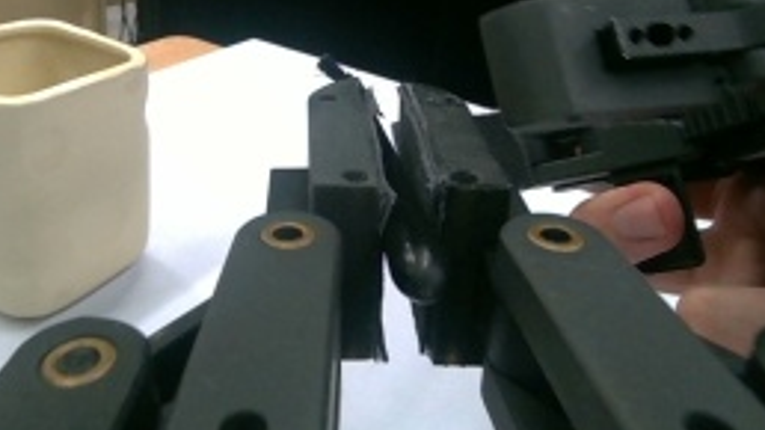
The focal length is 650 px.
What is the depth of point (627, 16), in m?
0.129
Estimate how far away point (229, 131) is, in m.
0.467
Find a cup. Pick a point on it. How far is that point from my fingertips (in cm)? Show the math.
Where the fingertips would meet: at (374, 142), depth ~ 11.2 cm
Cup: at (13, 137), depth ~ 23.6 cm
Ahead = object depth - fingertip depth = 23.6 - 11.2 = 12.4 cm
Right of the fingertips ~ -12.2 cm
Down from the fingertips ~ 0.1 cm
Distance = sqrt(ahead**2 + right**2 + down**2) = sqrt(12.4**2 + (-12.2)**2 + 0.1**2) = 17.4 cm
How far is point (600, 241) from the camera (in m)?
0.074
